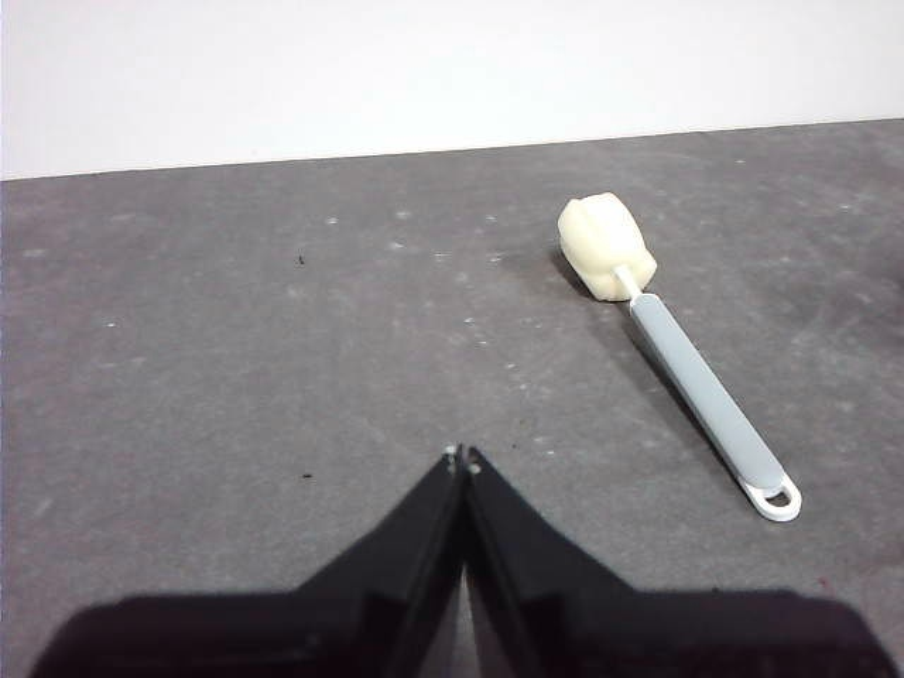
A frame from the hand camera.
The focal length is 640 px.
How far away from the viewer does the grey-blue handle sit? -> 12.5in.
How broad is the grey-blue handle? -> 0.8in.
